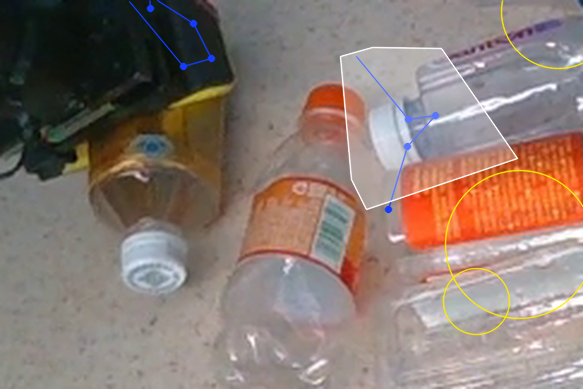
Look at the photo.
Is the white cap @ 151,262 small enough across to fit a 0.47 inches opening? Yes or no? No
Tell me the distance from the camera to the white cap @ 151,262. 17.4 inches
